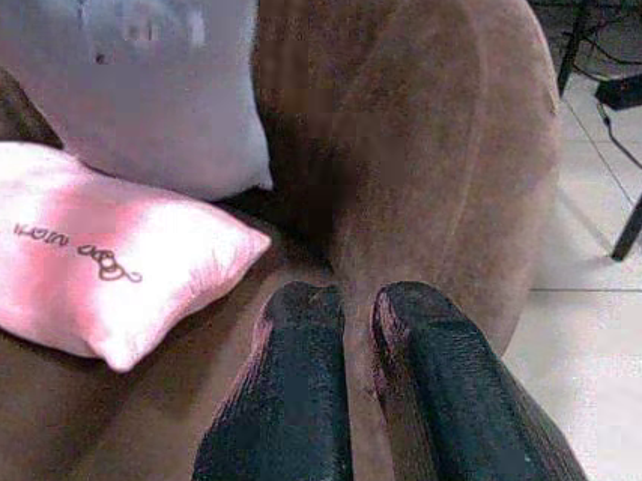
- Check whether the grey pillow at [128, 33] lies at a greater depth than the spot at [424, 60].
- no
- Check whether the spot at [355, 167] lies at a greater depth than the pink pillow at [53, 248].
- yes
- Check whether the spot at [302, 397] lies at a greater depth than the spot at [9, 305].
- no
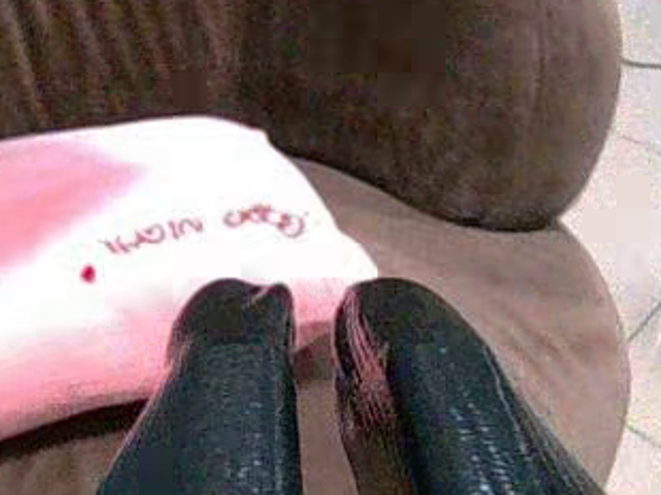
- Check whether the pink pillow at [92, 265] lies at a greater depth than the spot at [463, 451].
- yes
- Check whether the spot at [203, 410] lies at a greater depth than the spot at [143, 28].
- no
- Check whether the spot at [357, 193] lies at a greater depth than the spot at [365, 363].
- yes
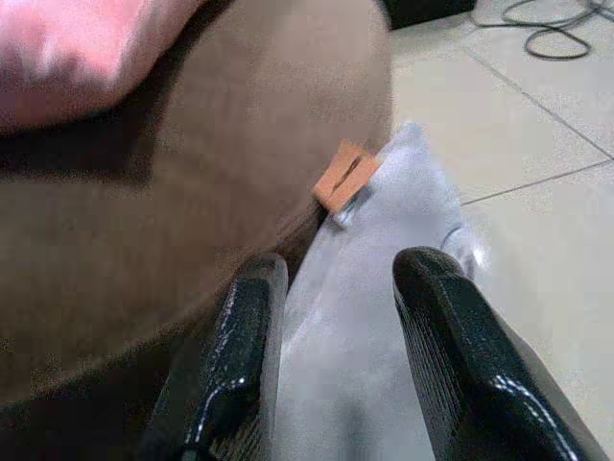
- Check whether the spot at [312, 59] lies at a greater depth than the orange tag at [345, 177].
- yes
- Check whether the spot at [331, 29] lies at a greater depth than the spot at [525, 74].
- no
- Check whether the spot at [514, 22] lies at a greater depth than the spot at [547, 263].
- yes
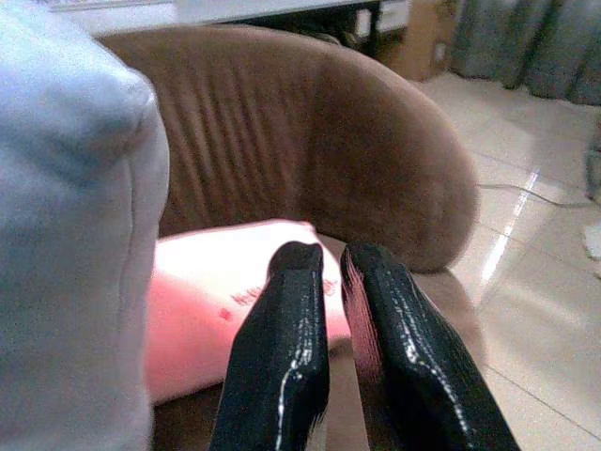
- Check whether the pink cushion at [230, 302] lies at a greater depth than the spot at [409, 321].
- yes
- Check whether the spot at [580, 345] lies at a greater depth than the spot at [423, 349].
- yes
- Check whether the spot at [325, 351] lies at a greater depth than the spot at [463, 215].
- no
